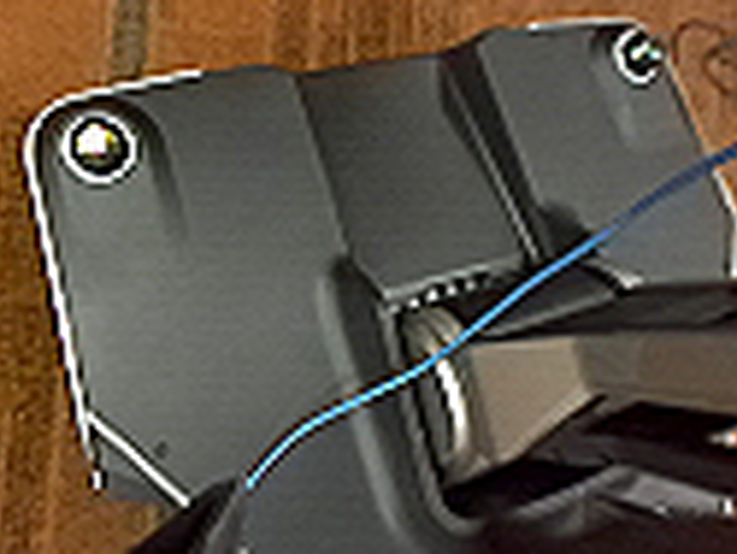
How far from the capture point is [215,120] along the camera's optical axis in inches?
17.15

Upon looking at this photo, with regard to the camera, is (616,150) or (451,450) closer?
(451,450)

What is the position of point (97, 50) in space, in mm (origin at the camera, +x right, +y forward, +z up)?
(-350, 662, 294)

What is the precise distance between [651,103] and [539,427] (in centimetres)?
42.5

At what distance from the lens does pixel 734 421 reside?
0.264m

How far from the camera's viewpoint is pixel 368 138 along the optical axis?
0.514 meters

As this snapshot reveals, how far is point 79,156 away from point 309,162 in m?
0.180

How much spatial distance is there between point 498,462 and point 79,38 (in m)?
0.688

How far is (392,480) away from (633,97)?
0.461 m

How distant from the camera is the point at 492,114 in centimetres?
53.4

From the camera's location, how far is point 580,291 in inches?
15.05

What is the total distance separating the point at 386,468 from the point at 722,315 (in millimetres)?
236

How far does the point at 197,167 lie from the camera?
16.67 inches

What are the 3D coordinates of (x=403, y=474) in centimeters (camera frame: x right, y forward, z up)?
(2.5, 39.3, -14.4)

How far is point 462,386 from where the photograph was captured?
35.5 centimetres

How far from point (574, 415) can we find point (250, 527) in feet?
0.752

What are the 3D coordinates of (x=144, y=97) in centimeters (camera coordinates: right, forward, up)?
(-18.3, 42.2, 14.7)

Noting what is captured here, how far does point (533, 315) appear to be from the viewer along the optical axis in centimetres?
36.3

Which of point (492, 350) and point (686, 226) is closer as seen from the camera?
point (492, 350)

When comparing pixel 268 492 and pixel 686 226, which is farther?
pixel 686 226

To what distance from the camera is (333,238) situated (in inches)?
17.31
